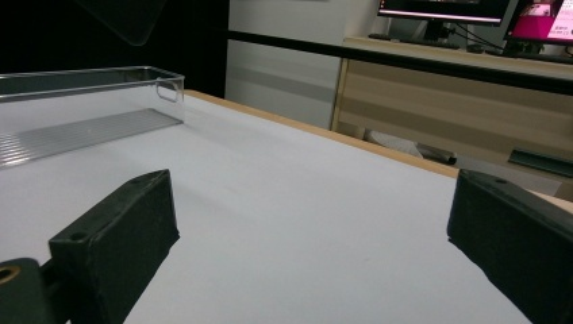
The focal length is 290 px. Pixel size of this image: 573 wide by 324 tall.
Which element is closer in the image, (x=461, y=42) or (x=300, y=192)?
(x=300, y=192)

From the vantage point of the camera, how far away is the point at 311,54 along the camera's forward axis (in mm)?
1513

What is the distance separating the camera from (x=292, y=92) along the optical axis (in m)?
1.639

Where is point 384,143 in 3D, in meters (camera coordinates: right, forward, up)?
(0.643, 1.915, 0.117)

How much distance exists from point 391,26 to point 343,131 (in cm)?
85.5

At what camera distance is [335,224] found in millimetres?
271

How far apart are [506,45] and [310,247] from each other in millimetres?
1887

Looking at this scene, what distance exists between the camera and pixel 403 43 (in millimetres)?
1352

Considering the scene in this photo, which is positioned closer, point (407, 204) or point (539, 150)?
point (407, 204)

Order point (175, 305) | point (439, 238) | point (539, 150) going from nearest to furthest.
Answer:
1. point (175, 305)
2. point (439, 238)
3. point (539, 150)

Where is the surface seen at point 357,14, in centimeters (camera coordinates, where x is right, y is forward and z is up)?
(35.3, 144.1, 72.8)

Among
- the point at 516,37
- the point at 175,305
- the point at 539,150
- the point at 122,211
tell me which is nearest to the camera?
the point at 122,211

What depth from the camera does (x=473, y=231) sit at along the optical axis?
8.6 cm

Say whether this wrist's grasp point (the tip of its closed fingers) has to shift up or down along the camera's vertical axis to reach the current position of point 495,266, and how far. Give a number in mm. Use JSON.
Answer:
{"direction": "down", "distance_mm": 22}

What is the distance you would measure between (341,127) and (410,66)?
66.9cm

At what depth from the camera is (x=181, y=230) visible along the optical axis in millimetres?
243

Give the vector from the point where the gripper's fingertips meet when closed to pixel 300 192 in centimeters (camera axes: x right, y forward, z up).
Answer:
(0.7, 20.5, -2.7)

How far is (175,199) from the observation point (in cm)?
28.2

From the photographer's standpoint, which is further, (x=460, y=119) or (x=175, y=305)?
(x=460, y=119)

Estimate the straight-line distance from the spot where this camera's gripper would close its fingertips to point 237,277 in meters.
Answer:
0.126

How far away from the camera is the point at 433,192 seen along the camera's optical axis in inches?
13.53

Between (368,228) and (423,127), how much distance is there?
1.243 metres

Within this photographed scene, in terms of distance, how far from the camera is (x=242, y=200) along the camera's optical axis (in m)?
0.292

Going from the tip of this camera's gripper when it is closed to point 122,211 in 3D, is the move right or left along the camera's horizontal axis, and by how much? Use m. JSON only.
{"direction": "left", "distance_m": 0.046}

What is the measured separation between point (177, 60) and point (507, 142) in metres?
1.571

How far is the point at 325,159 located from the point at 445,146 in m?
1.153

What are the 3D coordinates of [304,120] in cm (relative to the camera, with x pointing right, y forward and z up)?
(10.6, 165.6, 23.0)
